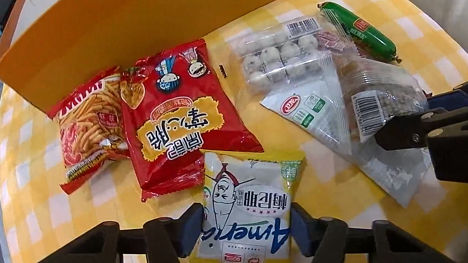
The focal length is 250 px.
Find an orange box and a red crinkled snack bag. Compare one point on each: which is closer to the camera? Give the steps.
Orange box: pixel (102, 7), depth ≈ 14.3 cm
Red crinkled snack bag: pixel (177, 108), depth ≈ 17.3 cm
Compare the depths: 14.3 < 17.3
Closer to the camera: orange box
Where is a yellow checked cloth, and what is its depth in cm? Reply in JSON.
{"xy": [450, 216], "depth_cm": 14.2}
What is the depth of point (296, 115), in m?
0.182
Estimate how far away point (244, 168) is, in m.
0.149
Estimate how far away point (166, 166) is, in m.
0.162
